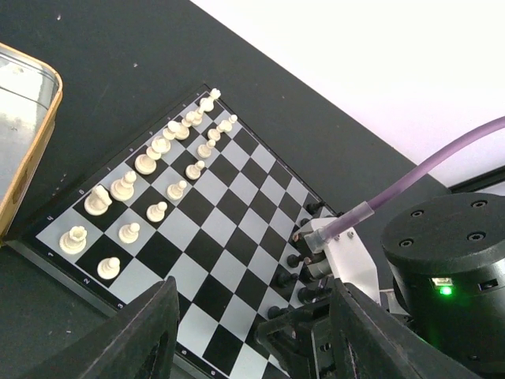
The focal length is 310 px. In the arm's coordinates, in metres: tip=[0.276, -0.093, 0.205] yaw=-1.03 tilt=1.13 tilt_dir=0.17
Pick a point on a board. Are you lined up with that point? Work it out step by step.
Board: pixel (213, 229)
Spot straight below the gripper: (104, 341)
Gap right in the image ≈ 0.079 m
Gap up in the image ≈ 0.110 m
Image right, in the arm's axes = (cos(yaw), sin(yaw)) = (cos(-1.03), sin(-1.03)) = (0.515, -0.857)
Image up, in the arm's axes = (-sin(yaw), cos(yaw)) = (0.857, 0.515)
Move = gap right × image right + gap up × image up = 0.079 × (0.515, -0.857) + 0.110 × (0.857, 0.515) = (0.135, -0.011) m
Target = tip + move = (0.276, -0.093) + (0.135, -0.011) = (0.411, -0.104) m
Distance to move = √(0.135² + (-0.011)²) = 0.135 m
Lined up (within 0.02 m)? 0.135 ≥ 0.02, so no
